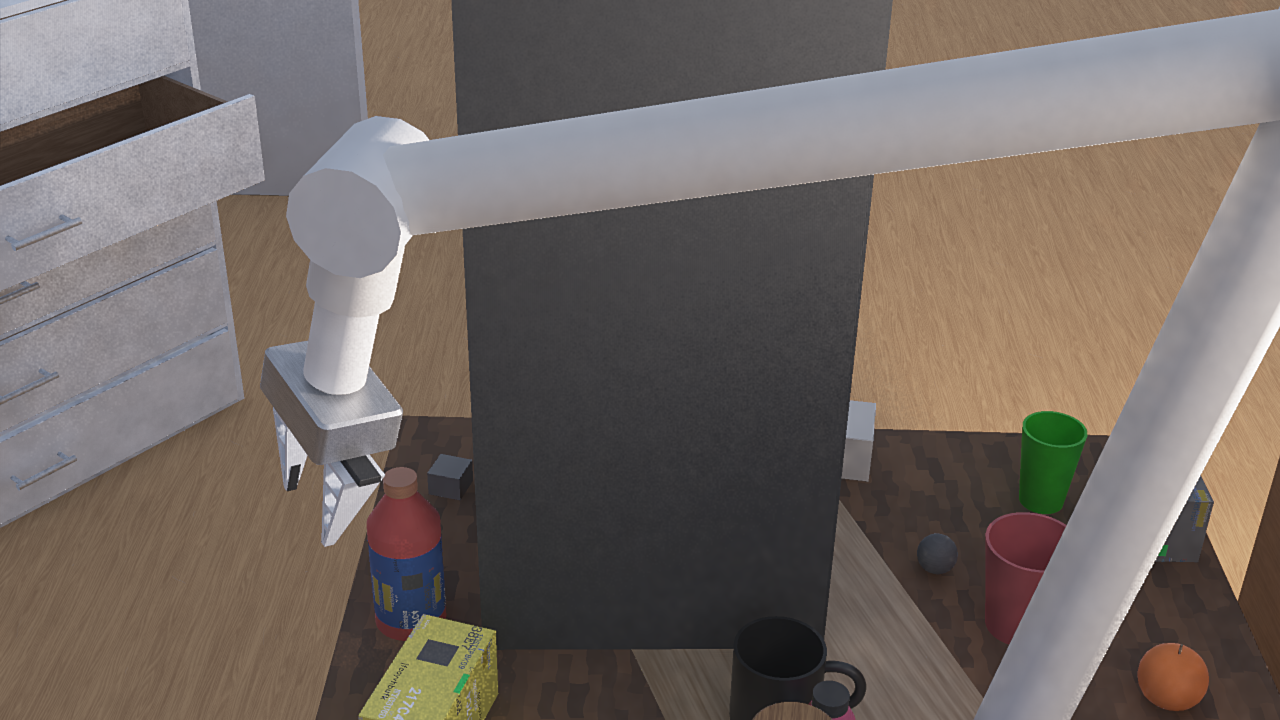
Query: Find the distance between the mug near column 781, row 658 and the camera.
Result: about 1.39 meters
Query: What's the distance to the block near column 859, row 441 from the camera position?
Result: about 1.64 meters
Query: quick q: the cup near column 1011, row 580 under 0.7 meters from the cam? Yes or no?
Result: no
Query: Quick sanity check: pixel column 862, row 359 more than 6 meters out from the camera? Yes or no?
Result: no
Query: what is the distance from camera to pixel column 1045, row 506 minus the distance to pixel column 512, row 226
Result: about 0.41 meters
